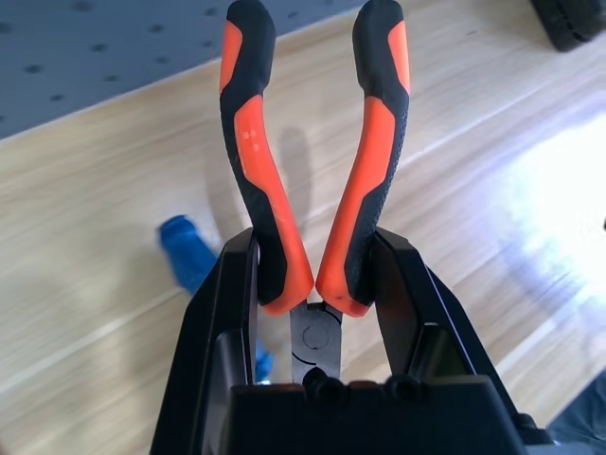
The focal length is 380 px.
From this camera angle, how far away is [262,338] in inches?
7.60

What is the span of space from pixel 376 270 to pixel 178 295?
0.110 metres

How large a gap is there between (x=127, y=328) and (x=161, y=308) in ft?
0.058

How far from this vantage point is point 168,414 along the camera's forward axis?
6.6 cm

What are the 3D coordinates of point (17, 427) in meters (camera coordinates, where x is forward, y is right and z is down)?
(0.163, -0.124, 0.086)

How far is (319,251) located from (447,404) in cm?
14.4

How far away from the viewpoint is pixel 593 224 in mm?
244

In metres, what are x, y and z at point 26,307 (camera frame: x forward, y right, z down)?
(0.167, -0.125, 0.035)

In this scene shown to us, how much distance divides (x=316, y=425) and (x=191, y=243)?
133mm

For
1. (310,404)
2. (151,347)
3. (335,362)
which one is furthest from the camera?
(151,347)

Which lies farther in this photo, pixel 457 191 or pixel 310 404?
pixel 457 191

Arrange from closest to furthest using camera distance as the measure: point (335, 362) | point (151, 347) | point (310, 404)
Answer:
1. point (310, 404)
2. point (335, 362)
3. point (151, 347)

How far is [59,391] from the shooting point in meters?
0.168

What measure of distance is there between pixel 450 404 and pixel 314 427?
0.073 ft

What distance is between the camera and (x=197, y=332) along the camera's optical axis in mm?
81

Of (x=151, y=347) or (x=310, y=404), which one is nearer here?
(x=310, y=404)

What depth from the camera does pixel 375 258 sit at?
11.5cm

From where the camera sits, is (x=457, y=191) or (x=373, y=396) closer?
(x=373, y=396)

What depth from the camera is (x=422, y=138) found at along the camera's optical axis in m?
0.227

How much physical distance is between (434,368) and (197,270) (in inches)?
4.71

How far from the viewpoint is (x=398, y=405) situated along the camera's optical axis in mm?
60

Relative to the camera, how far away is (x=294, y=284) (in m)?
0.114

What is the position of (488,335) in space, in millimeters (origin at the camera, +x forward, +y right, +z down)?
(220, 110, 62)
